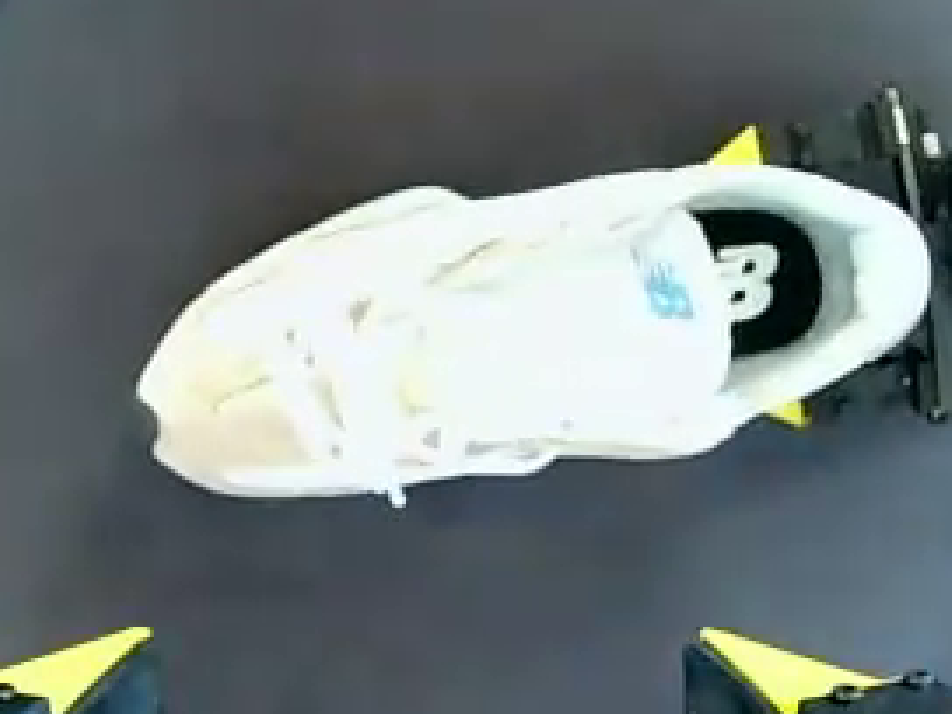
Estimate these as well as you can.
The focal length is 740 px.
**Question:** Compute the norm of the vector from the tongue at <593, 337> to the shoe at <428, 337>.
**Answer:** 2 inches

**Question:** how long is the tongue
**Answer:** 4 inches

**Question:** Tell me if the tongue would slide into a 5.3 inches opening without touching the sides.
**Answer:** yes

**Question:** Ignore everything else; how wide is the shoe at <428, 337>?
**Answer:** 3 inches

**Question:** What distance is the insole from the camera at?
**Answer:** 11 inches

